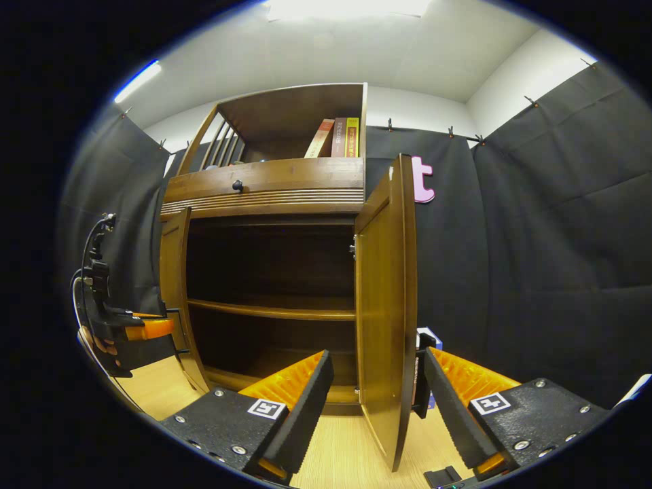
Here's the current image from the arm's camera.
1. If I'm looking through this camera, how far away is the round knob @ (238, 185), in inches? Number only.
18.1
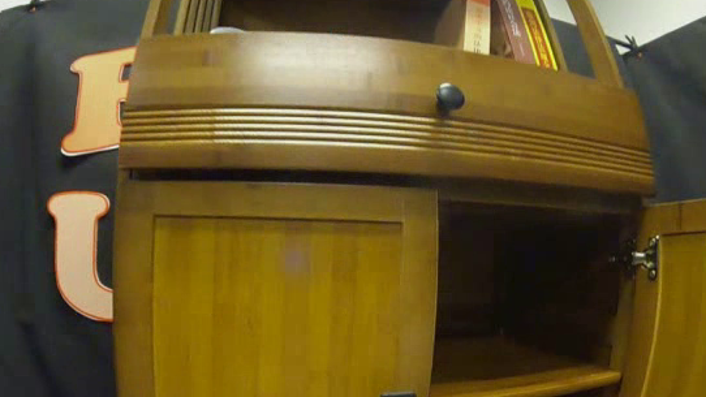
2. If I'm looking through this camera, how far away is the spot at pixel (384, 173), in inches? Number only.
13.3
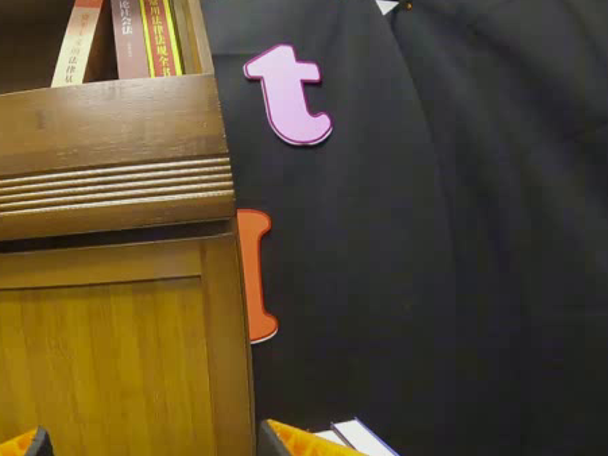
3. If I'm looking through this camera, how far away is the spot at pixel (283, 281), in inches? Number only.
34.8
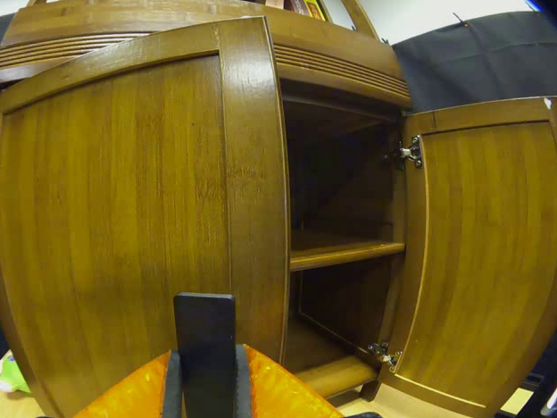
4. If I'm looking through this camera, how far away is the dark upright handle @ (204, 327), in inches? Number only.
4.6
